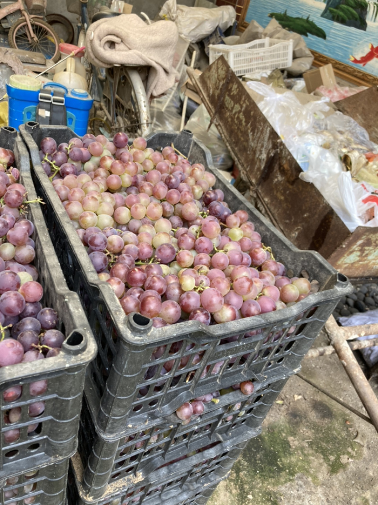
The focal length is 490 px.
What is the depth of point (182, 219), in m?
1.190
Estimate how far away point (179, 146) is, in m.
1.382
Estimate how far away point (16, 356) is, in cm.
83.6
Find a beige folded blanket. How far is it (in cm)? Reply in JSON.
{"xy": [135, 47], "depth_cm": 190.0}
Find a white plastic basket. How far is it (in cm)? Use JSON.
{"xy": [255, 55], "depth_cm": 272.3}
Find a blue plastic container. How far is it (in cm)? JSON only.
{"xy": [30, 103], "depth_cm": 167.7}
